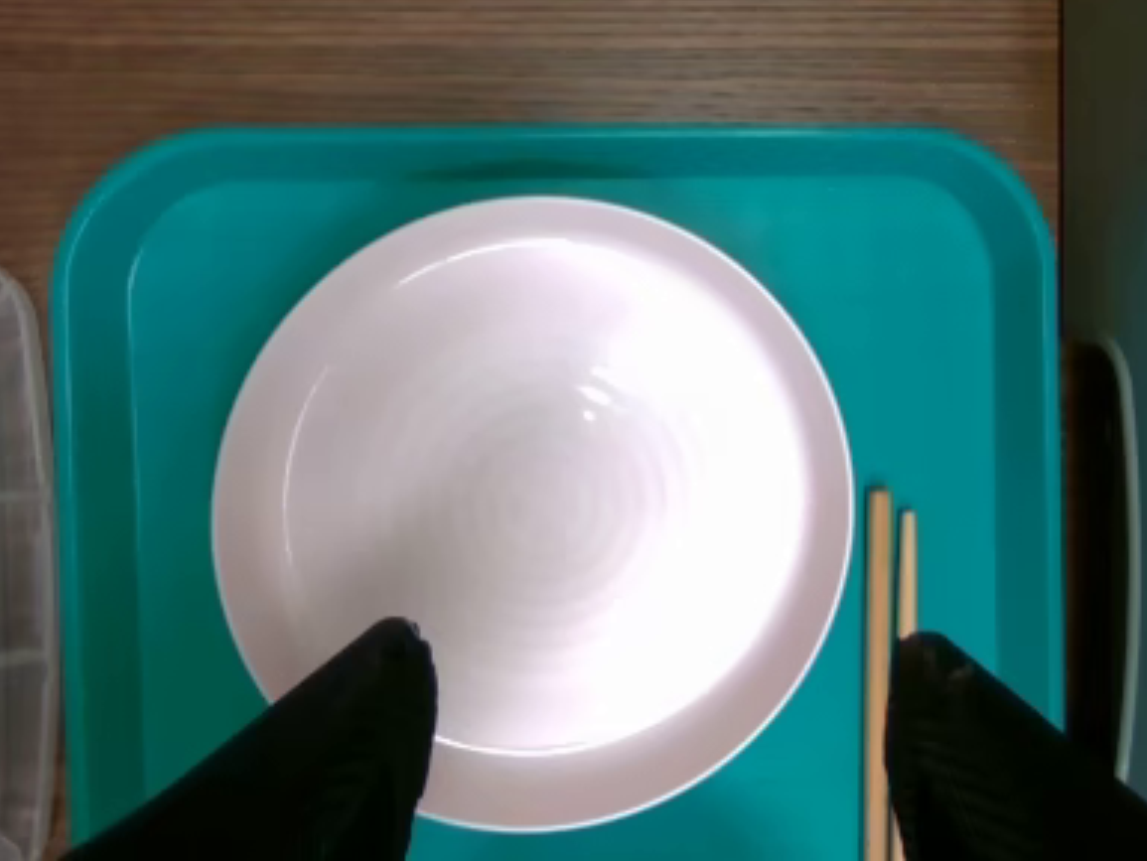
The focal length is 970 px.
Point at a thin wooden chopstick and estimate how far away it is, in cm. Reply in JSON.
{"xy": [910, 516], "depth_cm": 31.7}
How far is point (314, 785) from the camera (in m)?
0.066
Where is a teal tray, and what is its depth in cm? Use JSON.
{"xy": [883, 224], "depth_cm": 31.7}
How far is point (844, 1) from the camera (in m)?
0.318
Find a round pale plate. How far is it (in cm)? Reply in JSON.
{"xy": [531, 460], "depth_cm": 29.7}
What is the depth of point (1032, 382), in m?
0.314
